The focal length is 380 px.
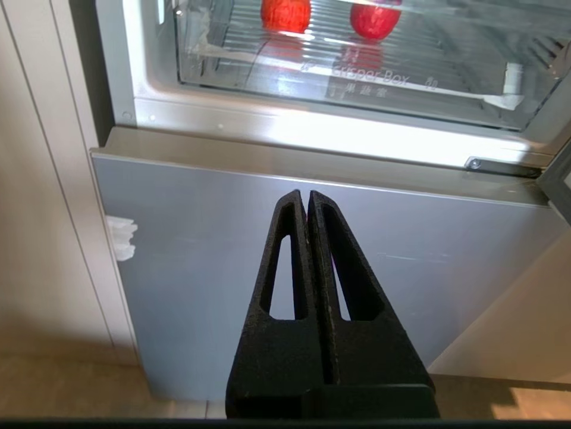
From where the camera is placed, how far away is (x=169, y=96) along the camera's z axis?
452 millimetres

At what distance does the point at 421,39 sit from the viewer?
0.479 m

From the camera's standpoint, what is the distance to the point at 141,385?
3.274 ft

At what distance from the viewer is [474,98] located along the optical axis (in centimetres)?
51.4

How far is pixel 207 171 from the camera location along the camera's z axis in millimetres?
445

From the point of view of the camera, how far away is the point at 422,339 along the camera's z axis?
0.765 metres

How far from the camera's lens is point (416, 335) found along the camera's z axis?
29.52 inches
